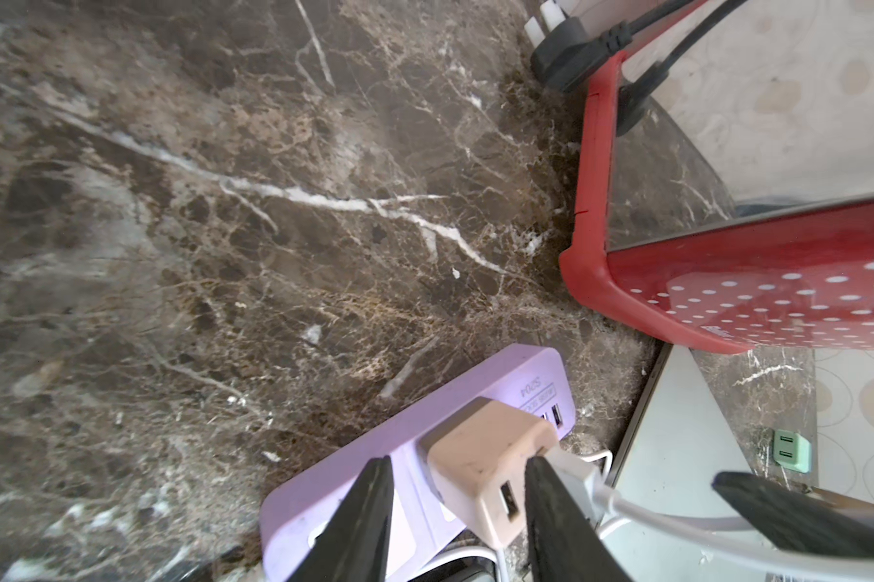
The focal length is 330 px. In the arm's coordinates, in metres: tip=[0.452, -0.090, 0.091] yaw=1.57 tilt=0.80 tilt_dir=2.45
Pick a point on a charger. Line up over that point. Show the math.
Charger: pixel (484, 479)
Going straight down, the gripper lands at: (369, 417)
Error right in the image ≈ 0.014 m
Error up in the image ≈ -0.005 m
Image right, in the arm's axes = (cos(yaw), sin(yaw)) = (cos(1.57), sin(1.57)) = (0.001, 1.000)
Image up, in the arm's axes = (-sin(yaw), cos(yaw)) = (-1.000, 0.001)
Move = error right * image right + error up * image up = 0.014 * (0.001, 1.000) + (-0.005) * (-1.000, 0.001) = (0.005, 0.014) m
Target = tip + move = (0.452, -0.090) + (0.005, 0.014) = (0.457, -0.076) m
Length of the move = sqrt(0.005^2 + 0.014^2) = 0.015 m
Lined up before the move (within 0.02 m)? 0.015 < 0.02, so yes
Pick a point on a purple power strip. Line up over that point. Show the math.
Purple power strip: pixel (473, 383)
Going straight down, the gripper lands at: (369, 417)
Error right in the image ≈ 0.049 m
Error up in the image ≈ 0.014 m
Image right, in the arm's axes = (cos(yaw), sin(yaw)) = (cos(1.57), sin(1.57)) = (0.001, 1.000)
Image up, in the arm's axes = (-sin(yaw), cos(yaw)) = (-1.000, 0.001)
Move = error right * image right + error up * image up = 0.049 * (0.001, 1.000) + 0.014 * (-1.000, 0.001) = (-0.014, 0.049) m
Target = tip + move = (0.452, -0.090) + (-0.014, 0.049) = (0.438, -0.041) m
Length of the move = sqrt((-0.014)^2 + 0.049^2) = 0.051 m
Lined up before the move (within 0.02 m)? 0.051 >= 0.02, so no
